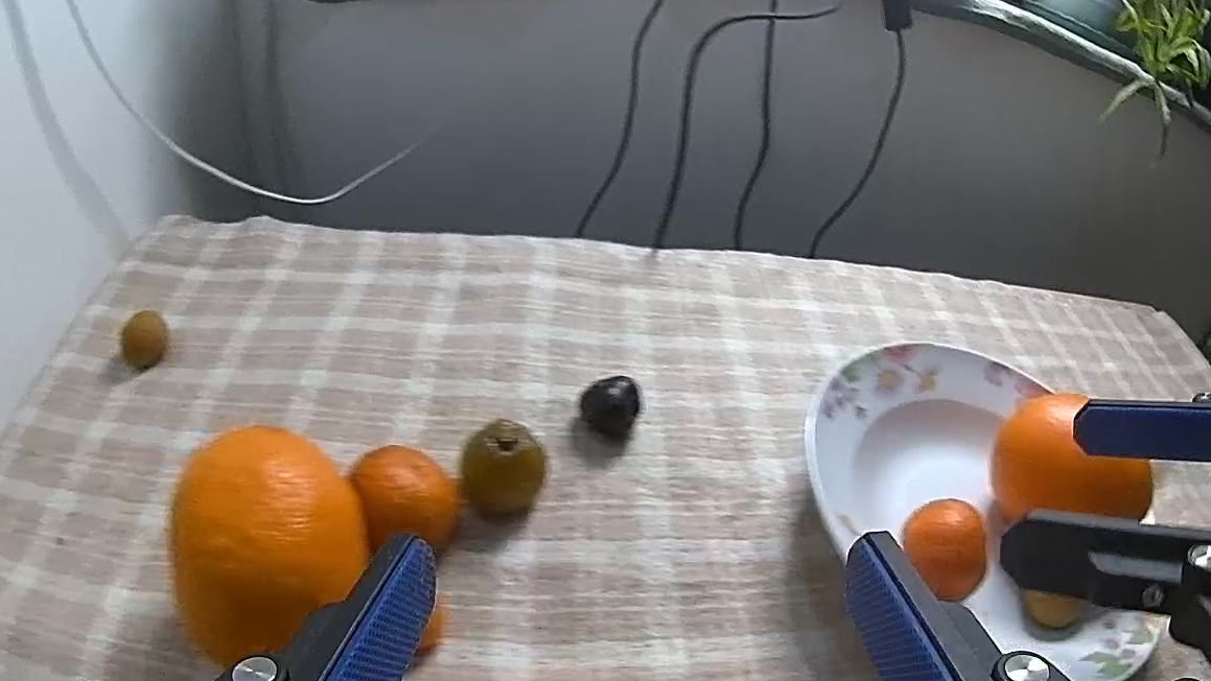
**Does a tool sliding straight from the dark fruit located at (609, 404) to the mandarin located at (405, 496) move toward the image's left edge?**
Yes

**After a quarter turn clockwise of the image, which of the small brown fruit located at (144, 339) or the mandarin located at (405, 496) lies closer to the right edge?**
The small brown fruit

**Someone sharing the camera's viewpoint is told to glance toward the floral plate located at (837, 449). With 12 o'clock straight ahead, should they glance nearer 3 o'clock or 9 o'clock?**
3 o'clock

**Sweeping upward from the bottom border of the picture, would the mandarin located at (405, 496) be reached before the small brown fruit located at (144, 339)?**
Yes

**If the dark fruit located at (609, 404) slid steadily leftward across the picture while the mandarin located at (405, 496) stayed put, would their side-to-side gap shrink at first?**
Yes

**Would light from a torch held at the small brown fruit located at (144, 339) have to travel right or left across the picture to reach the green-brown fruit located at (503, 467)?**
Right

